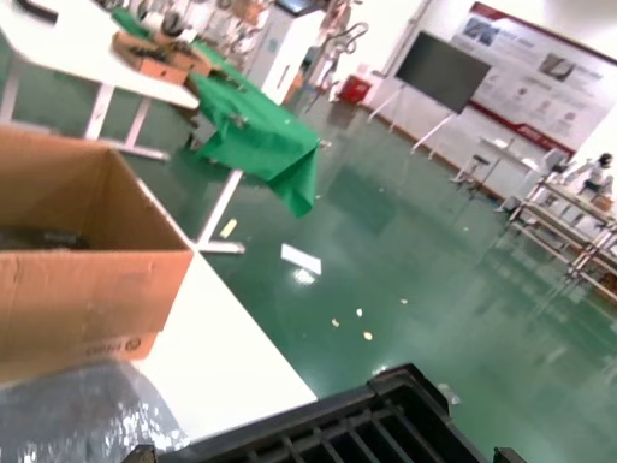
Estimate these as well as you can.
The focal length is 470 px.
Input: Please report the distance between the lens and the packaging seen at [30, 434]. Use centimetres.
Output: 41.4
Input: Is the box seen at [30, 267] farther from the camera than the spot at [203, 279], or is it the other way around?
Output: spot at [203, 279]
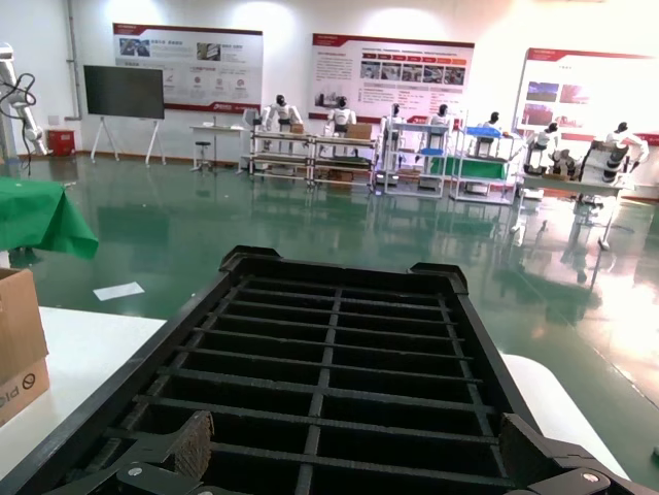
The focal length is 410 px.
Input: Please report the distance between the lens and the container seen at [340, 308]. Use centimetres.
Output: 52.3
Input: Is the spot at [489, 66] farther from the camera than the spot at [104, 253], or is it the other way around?
Output: spot at [489, 66]
